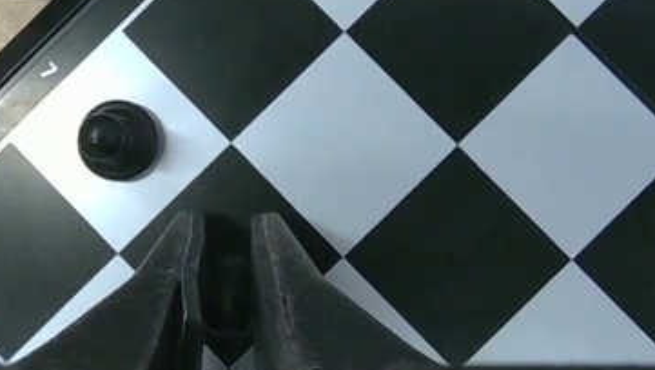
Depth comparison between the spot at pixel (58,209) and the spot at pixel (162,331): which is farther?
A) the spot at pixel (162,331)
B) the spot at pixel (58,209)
B
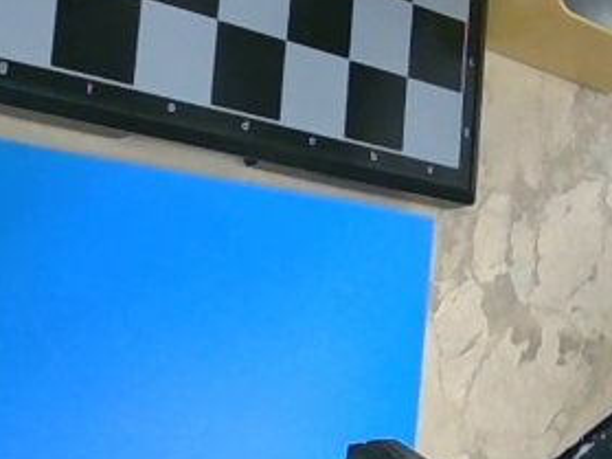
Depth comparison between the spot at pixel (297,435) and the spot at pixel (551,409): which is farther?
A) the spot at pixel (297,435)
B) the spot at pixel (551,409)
B
